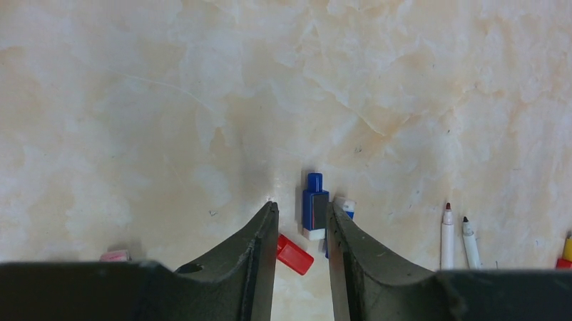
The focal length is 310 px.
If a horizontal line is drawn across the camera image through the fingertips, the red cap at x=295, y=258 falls below it.
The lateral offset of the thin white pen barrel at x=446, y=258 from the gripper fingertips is 4.7 in right.
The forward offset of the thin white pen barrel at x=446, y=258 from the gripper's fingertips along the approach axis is 1.1 in.
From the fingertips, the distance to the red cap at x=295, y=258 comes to 1.8 in.
